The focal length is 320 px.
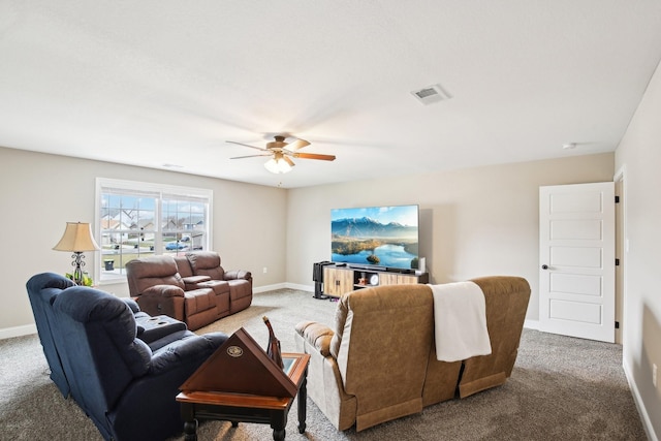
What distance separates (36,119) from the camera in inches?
120

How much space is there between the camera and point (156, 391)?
198cm

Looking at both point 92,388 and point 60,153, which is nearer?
point 92,388

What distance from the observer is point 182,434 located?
2148mm

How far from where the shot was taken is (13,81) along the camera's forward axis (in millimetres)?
2271

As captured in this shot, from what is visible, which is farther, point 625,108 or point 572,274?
point 572,274

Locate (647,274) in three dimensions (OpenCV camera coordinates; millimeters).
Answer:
(2267, 385, 2322)

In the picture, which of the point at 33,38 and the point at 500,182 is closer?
the point at 33,38

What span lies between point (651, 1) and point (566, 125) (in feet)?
6.35

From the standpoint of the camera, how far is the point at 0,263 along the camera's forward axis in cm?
408

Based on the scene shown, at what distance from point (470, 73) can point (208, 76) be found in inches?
69.1

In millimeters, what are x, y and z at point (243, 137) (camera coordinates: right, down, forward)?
(-972, -920, 3611)

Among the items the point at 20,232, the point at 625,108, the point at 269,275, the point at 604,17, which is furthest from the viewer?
the point at 269,275

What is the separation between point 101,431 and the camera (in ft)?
6.78

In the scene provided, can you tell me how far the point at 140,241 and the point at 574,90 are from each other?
603 cm

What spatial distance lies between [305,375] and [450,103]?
231 cm

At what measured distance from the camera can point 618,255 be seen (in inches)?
159

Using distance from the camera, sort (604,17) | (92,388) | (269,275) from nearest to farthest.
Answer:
1. (604,17)
2. (92,388)
3. (269,275)

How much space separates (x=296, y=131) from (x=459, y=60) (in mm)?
1799

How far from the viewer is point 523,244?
15.6 ft

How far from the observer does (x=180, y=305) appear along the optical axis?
4.26 m

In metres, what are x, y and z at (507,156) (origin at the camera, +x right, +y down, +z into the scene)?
(2.44, -0.88, 4.46)

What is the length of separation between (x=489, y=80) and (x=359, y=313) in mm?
1789
